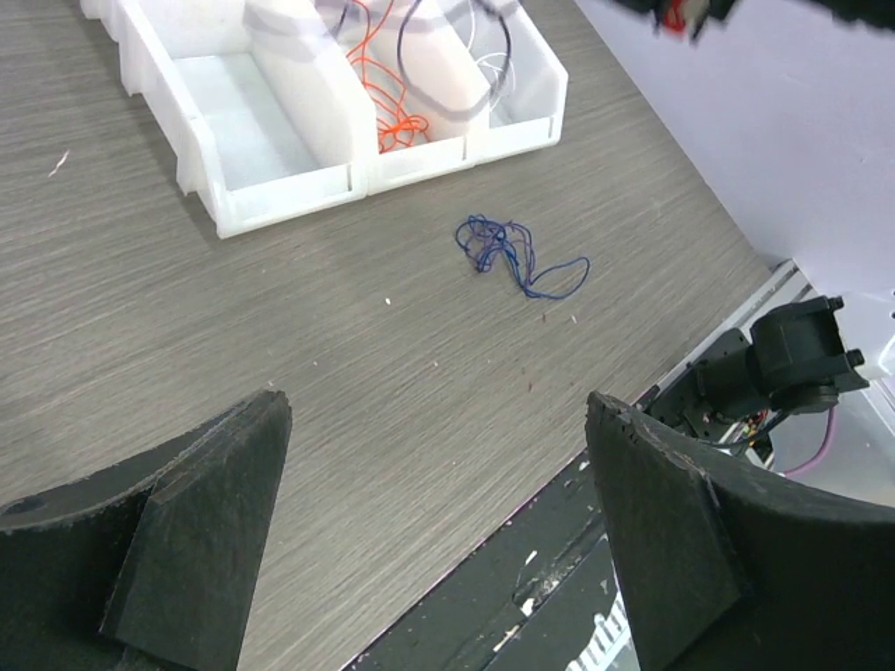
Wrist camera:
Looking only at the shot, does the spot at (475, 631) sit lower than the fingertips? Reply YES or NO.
YES
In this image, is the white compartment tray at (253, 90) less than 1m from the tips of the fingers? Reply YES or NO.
YES
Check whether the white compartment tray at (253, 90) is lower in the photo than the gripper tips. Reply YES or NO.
NO
